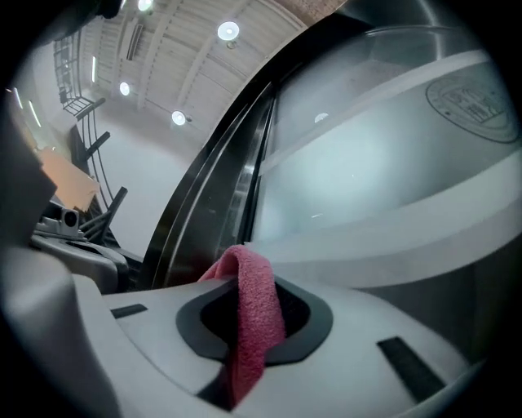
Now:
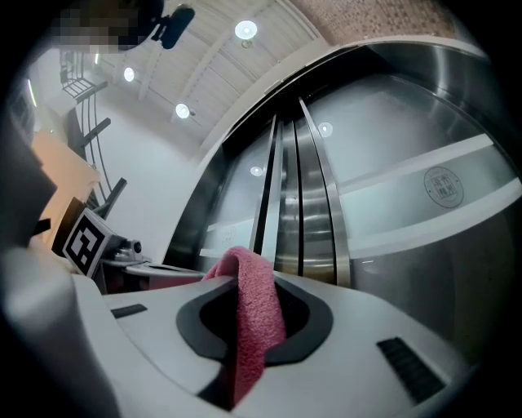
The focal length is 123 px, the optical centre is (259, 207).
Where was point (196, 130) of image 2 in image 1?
[195, 135]
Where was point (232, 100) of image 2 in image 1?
[226, 102]
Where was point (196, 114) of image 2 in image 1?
[192, 120]
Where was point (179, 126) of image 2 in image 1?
[178, 134]
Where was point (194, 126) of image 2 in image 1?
[193, 131]
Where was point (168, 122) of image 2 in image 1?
[168, 130]
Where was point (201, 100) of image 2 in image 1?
[195, 105]
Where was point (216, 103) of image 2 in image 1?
[211, 106]
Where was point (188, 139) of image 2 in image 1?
[187, 145]
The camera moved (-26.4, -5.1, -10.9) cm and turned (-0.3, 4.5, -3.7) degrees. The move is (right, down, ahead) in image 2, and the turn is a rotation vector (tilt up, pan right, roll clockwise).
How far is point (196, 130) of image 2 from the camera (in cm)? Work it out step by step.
In image 1: (195, 135)
Lens distortion: too large to triangulate
Depth ~ 484.4 cm
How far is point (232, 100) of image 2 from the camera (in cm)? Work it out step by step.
In image 1: (226, 102)
Lens distortion: too large to triangulate
Depth ~ 379.1 cm
